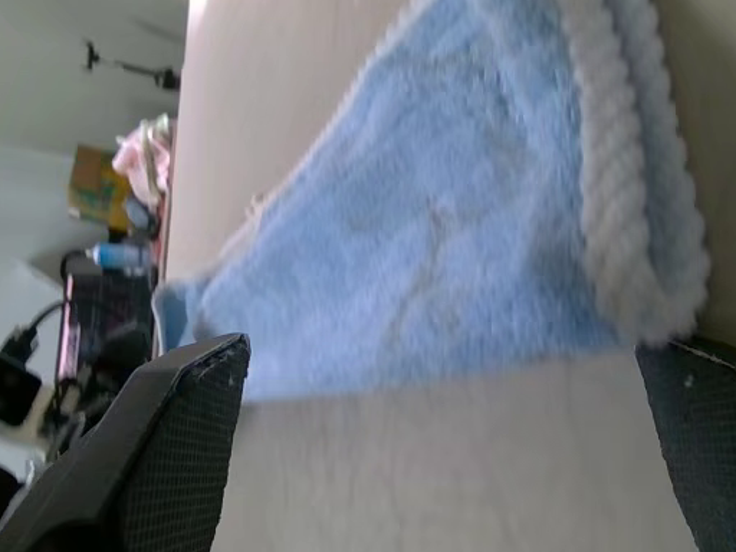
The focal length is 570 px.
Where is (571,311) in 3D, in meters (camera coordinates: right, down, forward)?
(0.034, 0.006, 0.093)

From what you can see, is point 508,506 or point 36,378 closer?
point 508,506

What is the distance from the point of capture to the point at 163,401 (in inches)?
2.64

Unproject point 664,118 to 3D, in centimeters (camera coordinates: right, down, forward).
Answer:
(4.8, -2.5, 9.0)

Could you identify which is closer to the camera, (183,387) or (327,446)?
(183,387)

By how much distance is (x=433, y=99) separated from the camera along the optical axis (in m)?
0.136

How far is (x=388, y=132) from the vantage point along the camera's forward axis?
153mm

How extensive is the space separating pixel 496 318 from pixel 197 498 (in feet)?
0.216

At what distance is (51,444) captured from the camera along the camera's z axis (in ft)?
1.234

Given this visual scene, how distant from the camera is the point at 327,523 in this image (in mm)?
223

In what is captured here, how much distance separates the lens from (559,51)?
9.6 cm

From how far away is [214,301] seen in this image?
0.283 m

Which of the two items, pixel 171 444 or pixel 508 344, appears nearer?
pixel 171 444

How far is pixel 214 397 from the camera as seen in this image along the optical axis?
0.270 feet

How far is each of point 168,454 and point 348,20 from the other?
218 mm

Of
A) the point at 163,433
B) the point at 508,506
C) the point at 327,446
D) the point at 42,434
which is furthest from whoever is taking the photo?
the point at 42,434

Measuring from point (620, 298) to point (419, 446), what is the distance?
9.7 centimetres

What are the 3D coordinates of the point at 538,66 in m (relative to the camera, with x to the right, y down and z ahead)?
(0.030, -0.036, 0.099)

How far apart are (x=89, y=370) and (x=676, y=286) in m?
0.429

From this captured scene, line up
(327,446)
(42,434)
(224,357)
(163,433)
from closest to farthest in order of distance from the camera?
(163,433), (224,357), (327,446), (42,434)

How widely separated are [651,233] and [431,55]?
76 millimetres

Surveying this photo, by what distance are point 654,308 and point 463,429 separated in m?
0.074

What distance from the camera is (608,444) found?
101 millimetres
